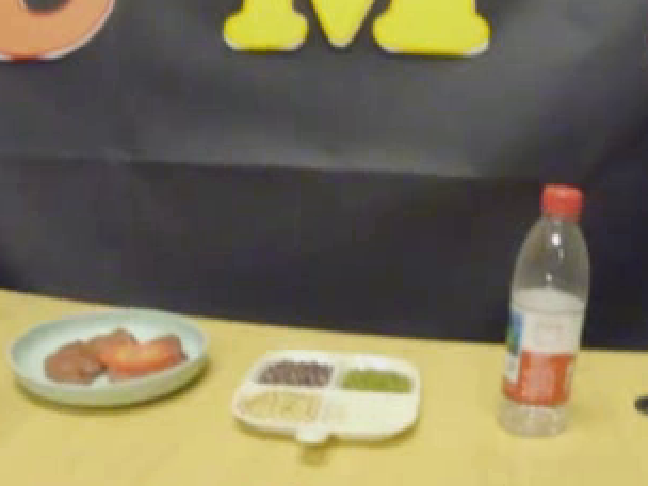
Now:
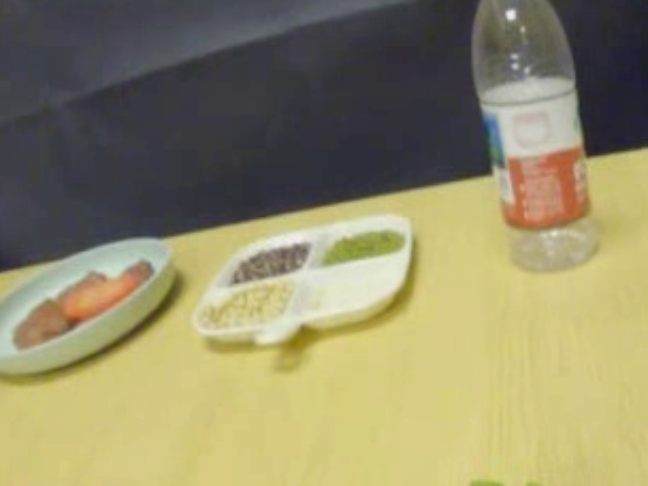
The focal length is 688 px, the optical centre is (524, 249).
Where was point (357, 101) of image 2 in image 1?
[380, 246]
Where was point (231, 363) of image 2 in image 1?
[259, 446]
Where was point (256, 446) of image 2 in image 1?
out of view
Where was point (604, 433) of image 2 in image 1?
out of view
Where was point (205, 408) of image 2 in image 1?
[232, 482]
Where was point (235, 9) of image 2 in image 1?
[303, 136]
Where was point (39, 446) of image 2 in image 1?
[69, 475]
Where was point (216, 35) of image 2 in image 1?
[278, 153]
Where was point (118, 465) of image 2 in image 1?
out of view
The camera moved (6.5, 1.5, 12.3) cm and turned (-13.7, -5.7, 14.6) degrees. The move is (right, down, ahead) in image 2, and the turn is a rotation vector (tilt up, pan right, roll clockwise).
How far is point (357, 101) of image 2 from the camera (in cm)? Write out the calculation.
In image 1: (380, 246)
Lens distortion: too large to triangulate
Depth by eye ~ 71.8 cm
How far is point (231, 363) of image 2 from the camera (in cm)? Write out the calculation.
In image 1: (259, 446)
Lens distortion: too large to triangulate
Depth by eye ~ 40.3 cm
